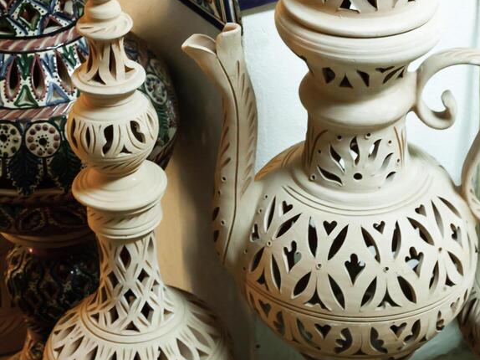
Side to side, the width of the teapot body at x=359, y=252 is about 0.22 m.
Looking through the camera, the teapot body at x=359, y=252 is about 1.73 m away.
From where the picture was taken, the teapot spout is about 1.79 m away.
